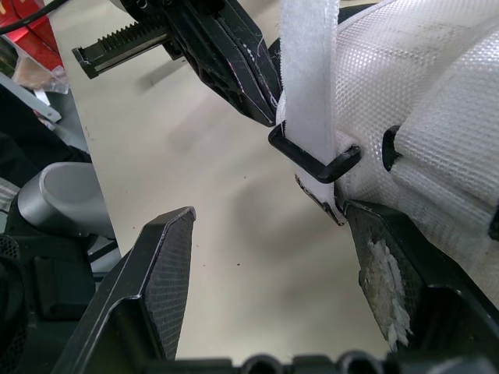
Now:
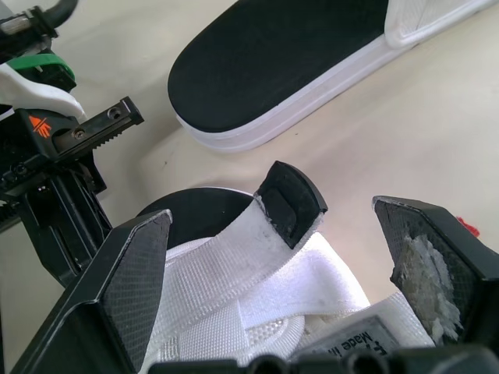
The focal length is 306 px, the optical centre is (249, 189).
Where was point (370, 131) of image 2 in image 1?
out of view
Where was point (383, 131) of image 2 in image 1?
out of view
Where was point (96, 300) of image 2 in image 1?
on the gripper
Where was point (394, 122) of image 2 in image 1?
out of view
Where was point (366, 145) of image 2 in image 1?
out of view
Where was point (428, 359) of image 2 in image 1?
on the gripper
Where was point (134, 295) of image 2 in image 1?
on the gripper
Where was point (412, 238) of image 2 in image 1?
on the gripper
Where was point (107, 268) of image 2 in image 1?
on the gripper
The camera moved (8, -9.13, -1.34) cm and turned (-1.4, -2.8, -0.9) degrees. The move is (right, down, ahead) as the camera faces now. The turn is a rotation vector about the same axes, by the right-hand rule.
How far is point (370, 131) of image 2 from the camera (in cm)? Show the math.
Same point in image 1: out of view, so can't triangulate
Depth by eye ~ 16.4 cm
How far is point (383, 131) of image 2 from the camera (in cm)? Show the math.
Same point in image 1: out of view, so can't triangulate
Depth by eye ~ 16.1 cm
